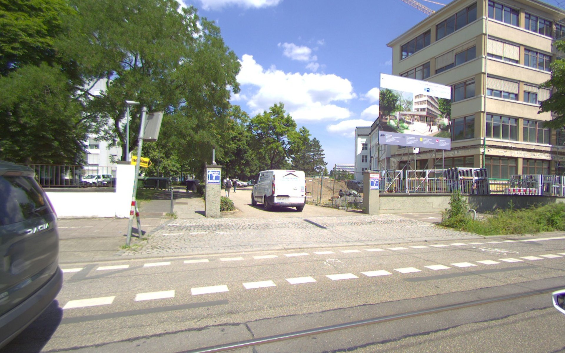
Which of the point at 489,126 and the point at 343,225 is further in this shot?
the point at 489,126

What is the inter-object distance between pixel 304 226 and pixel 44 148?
14922 millimetres

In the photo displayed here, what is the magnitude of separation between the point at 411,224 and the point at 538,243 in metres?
3.74

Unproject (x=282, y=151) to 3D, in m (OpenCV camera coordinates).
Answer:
(-0.31, -3.61, 40.66)

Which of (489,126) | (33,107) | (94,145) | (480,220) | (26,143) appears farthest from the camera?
(94,145)

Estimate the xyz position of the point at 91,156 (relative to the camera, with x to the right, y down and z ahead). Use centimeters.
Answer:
(-3828, -425, 5749)

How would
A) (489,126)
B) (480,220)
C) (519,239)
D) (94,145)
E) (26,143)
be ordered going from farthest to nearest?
(94,145)
(489,126)
(26,143)
(480,220)
(519,239)

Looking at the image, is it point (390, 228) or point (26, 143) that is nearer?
point (390, 228)

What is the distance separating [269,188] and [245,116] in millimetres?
28606

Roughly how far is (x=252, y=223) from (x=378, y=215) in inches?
232

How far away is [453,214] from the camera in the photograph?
11.3m

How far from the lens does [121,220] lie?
30.3ft

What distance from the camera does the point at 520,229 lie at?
10652mm

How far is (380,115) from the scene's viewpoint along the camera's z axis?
14.8 meters

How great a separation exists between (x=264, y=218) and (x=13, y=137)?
14706 mm

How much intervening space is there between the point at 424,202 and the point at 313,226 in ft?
27.4

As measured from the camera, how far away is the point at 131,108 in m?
14.7

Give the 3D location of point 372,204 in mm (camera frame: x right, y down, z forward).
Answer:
(4199, 1175, 13867)

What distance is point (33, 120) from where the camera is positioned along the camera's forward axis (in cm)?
1457

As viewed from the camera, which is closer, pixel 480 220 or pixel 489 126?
pixel 480 220

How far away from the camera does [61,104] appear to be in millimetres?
14465

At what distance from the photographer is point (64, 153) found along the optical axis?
1682cm

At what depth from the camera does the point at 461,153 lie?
103 feet
